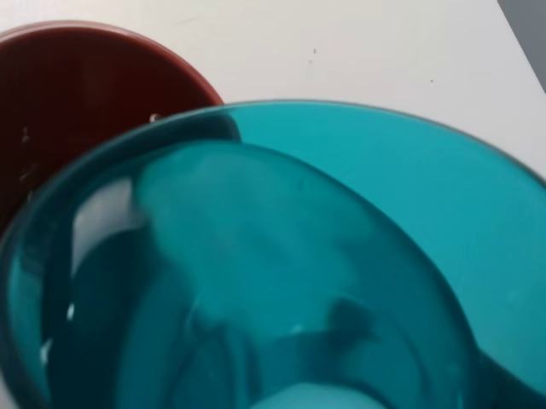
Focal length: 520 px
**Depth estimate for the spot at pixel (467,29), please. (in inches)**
Measured from the camera, the spot at pixel (467,29) is 13.6 in away.

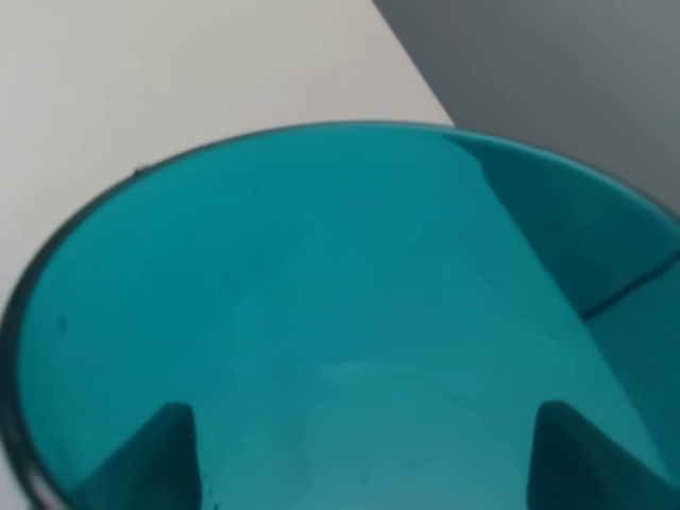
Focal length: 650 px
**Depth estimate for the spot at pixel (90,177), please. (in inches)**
Measured from the camera, the spot at pixel (90,177) is 10.6 in away.

